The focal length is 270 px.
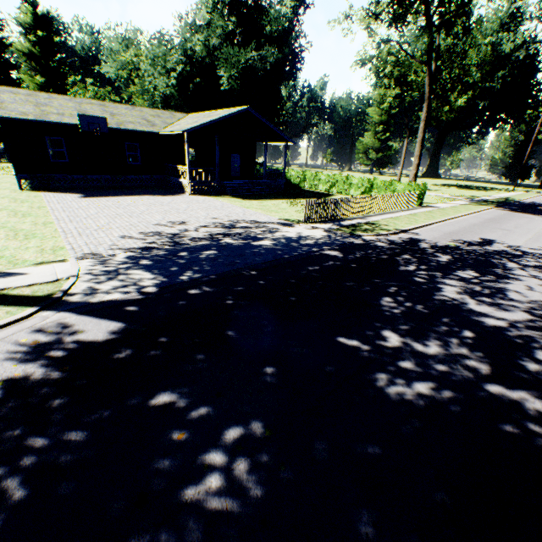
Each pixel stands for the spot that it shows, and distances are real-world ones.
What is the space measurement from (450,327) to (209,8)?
174ft

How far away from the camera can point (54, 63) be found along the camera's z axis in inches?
1757

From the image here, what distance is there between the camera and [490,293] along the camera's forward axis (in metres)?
7.87

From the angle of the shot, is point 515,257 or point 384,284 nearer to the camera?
point 384,284

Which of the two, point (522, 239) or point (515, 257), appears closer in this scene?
point (515, 257)

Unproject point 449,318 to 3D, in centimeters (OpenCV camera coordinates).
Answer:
(424, 112, 645)

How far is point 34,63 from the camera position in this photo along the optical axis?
43406mm

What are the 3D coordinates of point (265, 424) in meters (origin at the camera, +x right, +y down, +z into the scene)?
(-0.07, 2.04, 3.60)

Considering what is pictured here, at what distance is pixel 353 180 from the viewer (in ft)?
86.5

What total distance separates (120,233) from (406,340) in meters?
10.9

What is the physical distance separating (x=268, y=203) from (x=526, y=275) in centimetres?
1494

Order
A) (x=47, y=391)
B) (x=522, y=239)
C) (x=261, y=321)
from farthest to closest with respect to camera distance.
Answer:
(x=522, y=239) → (x=261, y=321) → (x=47, y=391)

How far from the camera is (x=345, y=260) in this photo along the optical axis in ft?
31.7

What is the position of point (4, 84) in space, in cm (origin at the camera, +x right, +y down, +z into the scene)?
(-3815, -2674, 3881)

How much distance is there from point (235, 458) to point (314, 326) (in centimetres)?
310

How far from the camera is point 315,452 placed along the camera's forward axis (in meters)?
3.30

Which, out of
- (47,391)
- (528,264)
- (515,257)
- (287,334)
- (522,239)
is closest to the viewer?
(47,391)

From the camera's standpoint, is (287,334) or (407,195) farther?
(407,195)

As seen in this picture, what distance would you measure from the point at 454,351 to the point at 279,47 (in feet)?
158

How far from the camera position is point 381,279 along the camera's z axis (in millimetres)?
8266

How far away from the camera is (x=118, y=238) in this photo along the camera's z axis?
1048 cm

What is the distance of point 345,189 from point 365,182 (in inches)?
90.8

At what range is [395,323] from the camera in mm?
6105
